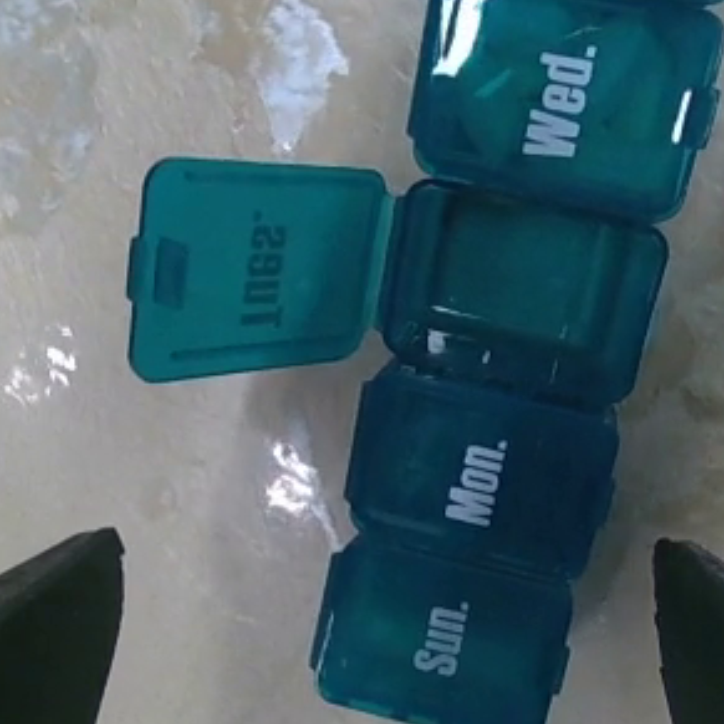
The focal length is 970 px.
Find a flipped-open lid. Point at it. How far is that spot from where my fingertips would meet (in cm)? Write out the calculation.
Where the fingertips would meet: at (385, 554), depth ≈ 14.8 cm
Flipped-open lid: at (255, 255), depth ≈ 12.4 cm
Ahead = object depth − fingertip depth = 12.4 − 14.8 = -2.4 cm
Right of the fingertips ≈ -1.5 cm
Down from the fingertips ≈ -4.2 cm
Distance = √(ahead² + right² + down²) = √((-2.4)² + (-1.5)² + (-4.2)²) = 5.1 cm
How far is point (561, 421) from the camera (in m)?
0.144
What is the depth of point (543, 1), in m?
0.127
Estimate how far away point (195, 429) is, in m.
0.182
